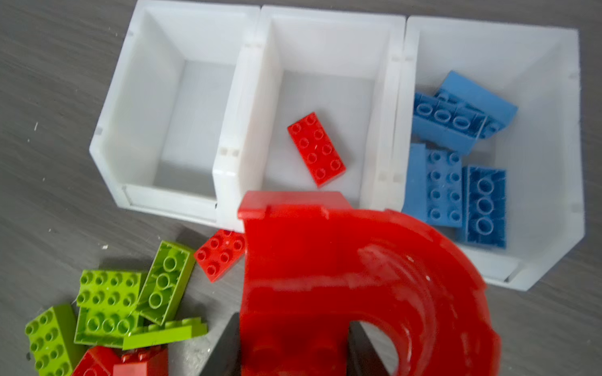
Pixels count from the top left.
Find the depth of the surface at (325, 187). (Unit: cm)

About 26.8 cm.

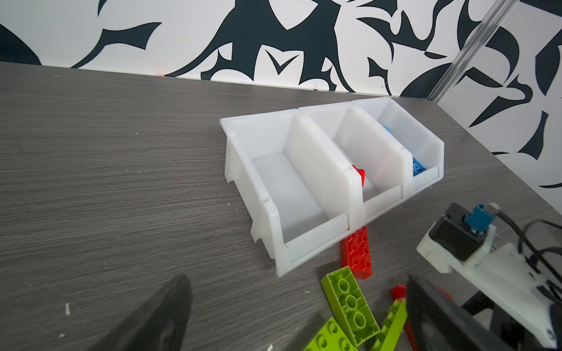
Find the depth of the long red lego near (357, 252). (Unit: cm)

About 28.4 cm.

